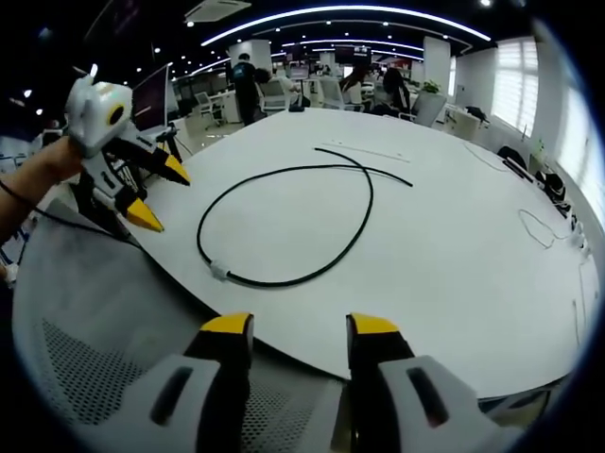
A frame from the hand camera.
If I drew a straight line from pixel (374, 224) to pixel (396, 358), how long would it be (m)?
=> Around 0.300 meters.
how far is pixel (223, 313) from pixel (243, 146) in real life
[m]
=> Around 0.595 meters.
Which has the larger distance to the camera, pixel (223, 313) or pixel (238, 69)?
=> Pixel (238, 69).
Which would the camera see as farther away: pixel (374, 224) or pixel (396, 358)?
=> Pixel (374, 224).
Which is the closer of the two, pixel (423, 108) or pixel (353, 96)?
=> Pixel (423, 108).
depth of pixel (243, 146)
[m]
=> Around 0.656 meters.
